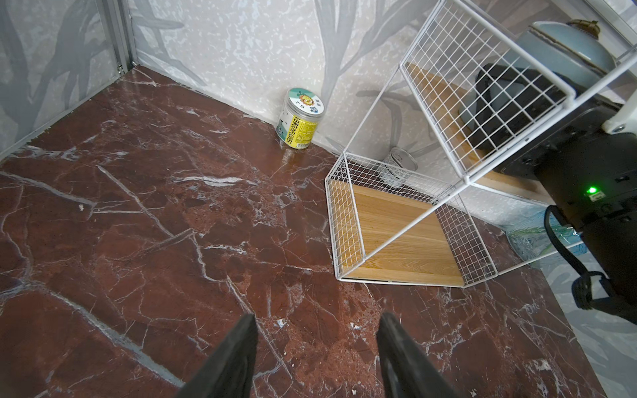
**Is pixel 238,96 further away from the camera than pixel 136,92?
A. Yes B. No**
A

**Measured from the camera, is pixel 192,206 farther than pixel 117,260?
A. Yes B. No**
A

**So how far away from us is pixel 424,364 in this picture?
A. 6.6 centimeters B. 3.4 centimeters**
A

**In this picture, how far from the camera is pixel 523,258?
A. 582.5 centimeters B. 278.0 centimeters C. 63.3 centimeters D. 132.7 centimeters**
C

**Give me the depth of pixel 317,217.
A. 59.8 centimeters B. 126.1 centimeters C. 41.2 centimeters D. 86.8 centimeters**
C

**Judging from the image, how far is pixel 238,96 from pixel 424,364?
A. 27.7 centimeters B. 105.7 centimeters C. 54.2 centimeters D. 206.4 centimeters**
C

